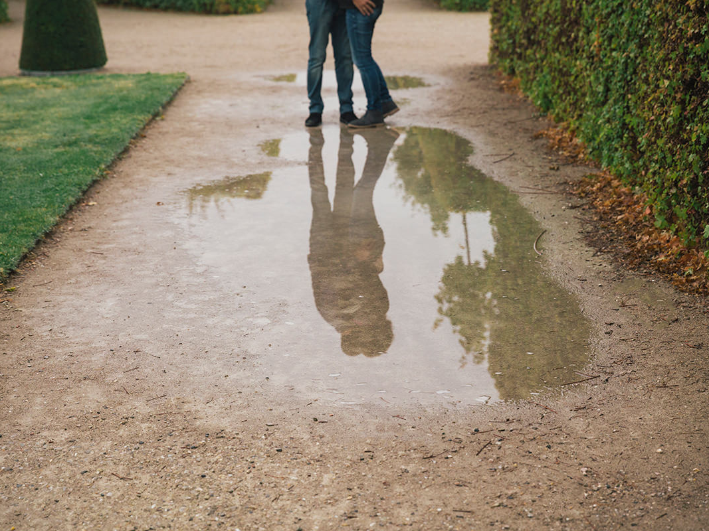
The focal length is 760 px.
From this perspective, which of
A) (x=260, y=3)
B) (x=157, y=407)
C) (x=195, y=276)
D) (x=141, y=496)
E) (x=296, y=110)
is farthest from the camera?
(x=260, y=3)

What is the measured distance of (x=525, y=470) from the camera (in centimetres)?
310

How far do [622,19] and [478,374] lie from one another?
12.3ft

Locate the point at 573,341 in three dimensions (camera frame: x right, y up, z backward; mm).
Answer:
(1171, -408, -4074)

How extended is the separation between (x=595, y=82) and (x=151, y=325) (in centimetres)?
471

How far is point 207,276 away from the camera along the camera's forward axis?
4.96 metres

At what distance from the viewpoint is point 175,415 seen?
353cm

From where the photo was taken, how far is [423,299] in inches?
181

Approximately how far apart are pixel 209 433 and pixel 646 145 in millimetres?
3890

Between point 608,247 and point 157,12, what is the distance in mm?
19324

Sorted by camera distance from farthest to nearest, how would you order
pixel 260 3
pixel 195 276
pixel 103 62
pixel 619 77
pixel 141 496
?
1. pixel 260 3
2. pixel 103 62
3. pixel 619 77
4. pixel 195 276
5. pixel 141 496

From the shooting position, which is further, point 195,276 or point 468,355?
point 195,276

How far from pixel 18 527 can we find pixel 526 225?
161 inches

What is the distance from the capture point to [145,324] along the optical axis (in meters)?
4.37

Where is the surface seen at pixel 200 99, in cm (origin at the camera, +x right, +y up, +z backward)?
(-211, 227, -1050)

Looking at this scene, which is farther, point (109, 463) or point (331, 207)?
point (331, 207)

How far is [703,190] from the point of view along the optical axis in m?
4.64

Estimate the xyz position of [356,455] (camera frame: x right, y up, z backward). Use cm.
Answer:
(1, -80, -322)

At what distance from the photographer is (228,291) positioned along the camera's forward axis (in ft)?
15.6

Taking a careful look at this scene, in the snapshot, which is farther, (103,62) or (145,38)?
(145,38)

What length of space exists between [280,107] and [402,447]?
738cm

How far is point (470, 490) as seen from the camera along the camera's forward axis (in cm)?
299

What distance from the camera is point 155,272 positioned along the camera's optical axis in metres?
5.03
